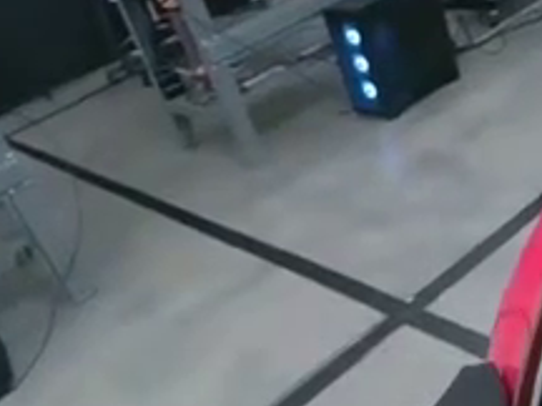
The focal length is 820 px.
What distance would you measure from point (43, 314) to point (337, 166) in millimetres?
1178

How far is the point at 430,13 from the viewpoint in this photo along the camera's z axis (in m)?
3.412

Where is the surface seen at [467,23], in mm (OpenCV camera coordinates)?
(990, -900, 4039)

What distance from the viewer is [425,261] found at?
242.1 centimetres

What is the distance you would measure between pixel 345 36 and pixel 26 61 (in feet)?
7.779

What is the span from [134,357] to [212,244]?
599 mm

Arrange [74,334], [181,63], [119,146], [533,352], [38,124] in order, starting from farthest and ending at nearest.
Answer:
1. [38,124]
2. [119,146]
3. [181,63]
4. [74,334]
5. [533,352]

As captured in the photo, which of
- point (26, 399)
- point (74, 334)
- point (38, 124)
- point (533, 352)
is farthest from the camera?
point (38, 124)

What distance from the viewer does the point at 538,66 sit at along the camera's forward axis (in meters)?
3.390

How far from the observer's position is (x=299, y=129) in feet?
12.019

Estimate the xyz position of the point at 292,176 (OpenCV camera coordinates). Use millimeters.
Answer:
(98, -101, 3277)

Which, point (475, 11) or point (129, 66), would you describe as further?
point (129, 66)

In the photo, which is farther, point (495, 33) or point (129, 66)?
point (129, 66)

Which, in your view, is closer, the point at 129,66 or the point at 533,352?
the point at 533,352

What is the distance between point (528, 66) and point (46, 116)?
2.939 meters

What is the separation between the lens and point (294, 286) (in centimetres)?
256.9

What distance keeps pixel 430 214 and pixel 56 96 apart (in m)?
3.330

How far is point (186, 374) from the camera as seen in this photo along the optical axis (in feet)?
7.789

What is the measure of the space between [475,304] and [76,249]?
1793 mm

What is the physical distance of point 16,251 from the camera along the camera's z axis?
3317mm

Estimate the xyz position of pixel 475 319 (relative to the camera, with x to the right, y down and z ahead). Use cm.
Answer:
(54.0, 30.8, 208.7)

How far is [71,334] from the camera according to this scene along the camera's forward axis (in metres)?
2.824

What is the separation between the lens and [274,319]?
245.0 centimetres
